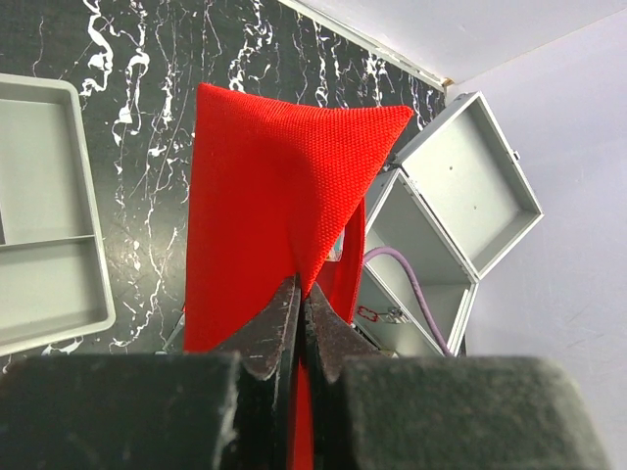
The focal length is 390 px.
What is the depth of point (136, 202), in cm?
41.5
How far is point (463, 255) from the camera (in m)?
0.60
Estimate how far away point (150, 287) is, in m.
0.41
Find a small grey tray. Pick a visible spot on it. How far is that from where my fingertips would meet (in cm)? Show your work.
Where the fingertips would meet: at (301, 286), depth ≈ 14.9 cm
Small grey tray: at (55, 289), depth ≈ 35.6 cm
Ahead = object depth - fingertip depth = 35.6 - 14.9 = 20.7 cm
Right of the fingertips ≈ -23.3 cm
Down from the fingertips ≈ 3.0 cm
Distance = √(ahead² + right² + down²) = √(20.7² + (-23.3)² + 3.0²) = 31.3 cm
